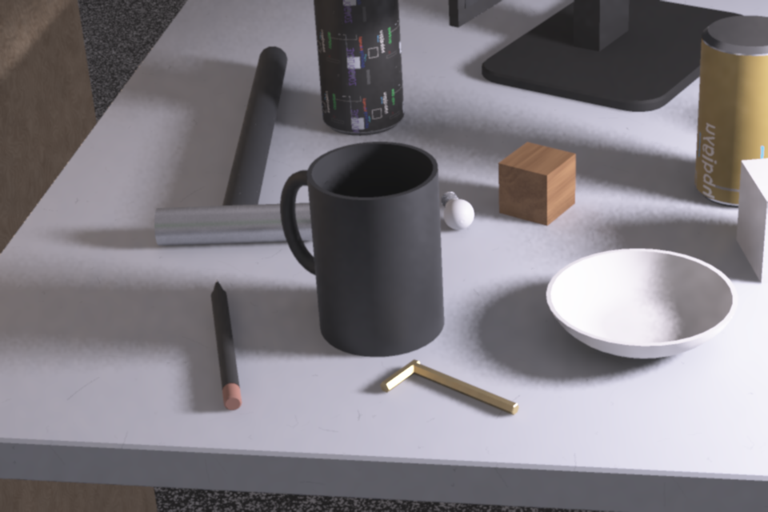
**Give the depth of the monitor @ 602,51 relative to the camera. Answer in cm. Number only.**
135.0

**The mug @ 372,246 is how far from the camera, in cm? Number only.**
93.0

**Estimate depth: the block @ 537,183. Answer in cm. Number only.**
109.2

**Which is the closer of the two, point 482,168 or point 620,380?**
point 620,380

**I'd like the distance from the camera to the pen @ 226,349. Answer in cm. Number only.**
96.5

**Distance of the block @ 537,183 relative to the pen @ 226,349, in cm? Number only.**
26.2

**Check whether the distance from the camera to point 440,130 exceeds 76cm.**
yes

**Estimate how far from the lens point 636,290 is. Answer in cm. Number only.**
100.8

